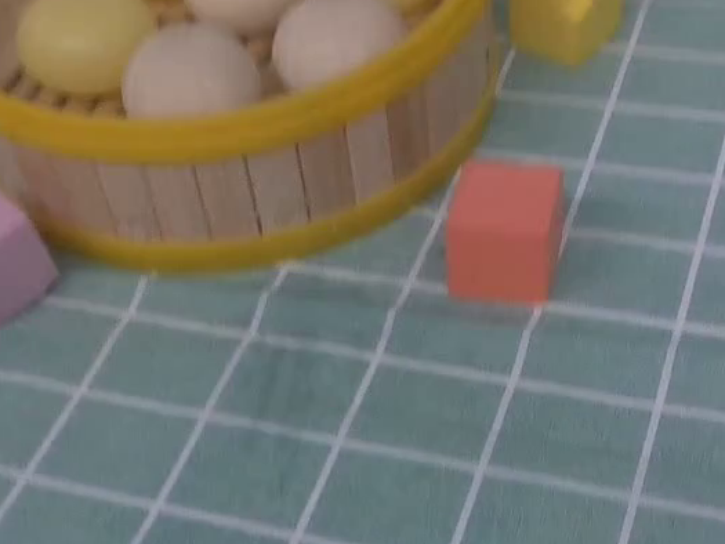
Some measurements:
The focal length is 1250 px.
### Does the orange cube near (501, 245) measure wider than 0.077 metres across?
nope

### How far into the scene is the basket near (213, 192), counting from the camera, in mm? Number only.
449

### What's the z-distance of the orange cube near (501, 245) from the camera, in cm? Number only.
43

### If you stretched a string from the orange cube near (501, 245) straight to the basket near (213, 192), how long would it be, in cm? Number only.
11

